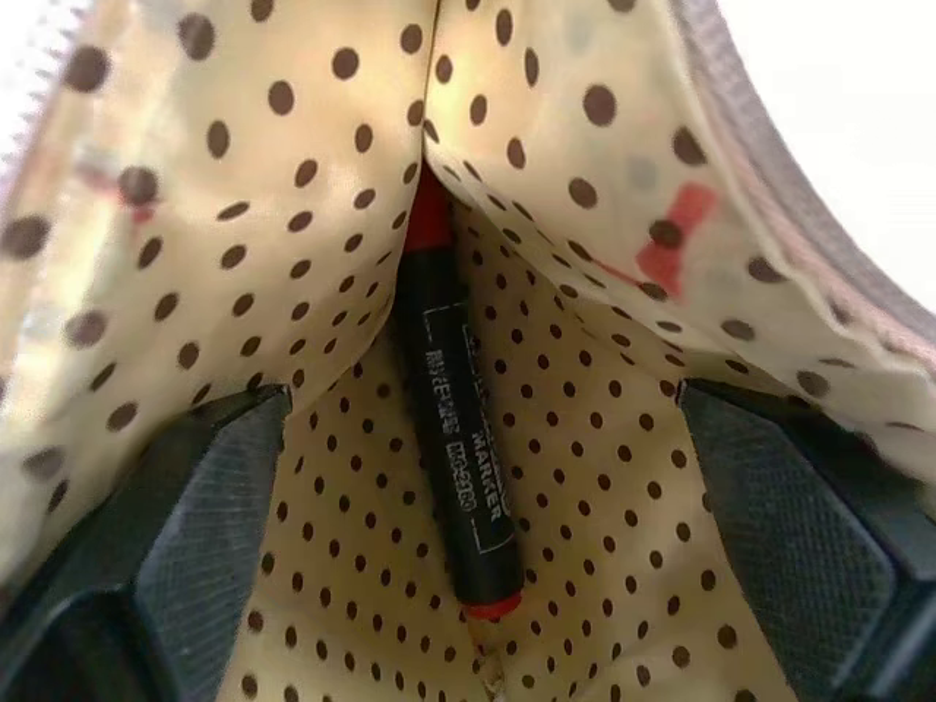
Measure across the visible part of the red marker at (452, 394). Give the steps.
Actual span ≈ 1.7 cm
Edge pixels: (412, 403), (480, 389)
Span in the image = √((480 - 412)² + (403 - 389)²) = 69 px
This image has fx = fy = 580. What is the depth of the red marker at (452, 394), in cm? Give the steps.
Depth = focal length × actual span / span in the image = 580 × 1.7 / 69 = 14.3 cm
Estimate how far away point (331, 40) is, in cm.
7.0
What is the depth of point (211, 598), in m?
0.067
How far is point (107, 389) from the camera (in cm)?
6.6
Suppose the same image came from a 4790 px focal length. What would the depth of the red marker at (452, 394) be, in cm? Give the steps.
Depth = focal length × actual span / span in the image = 4790 × 1.7 / 69 = 118.0 cm
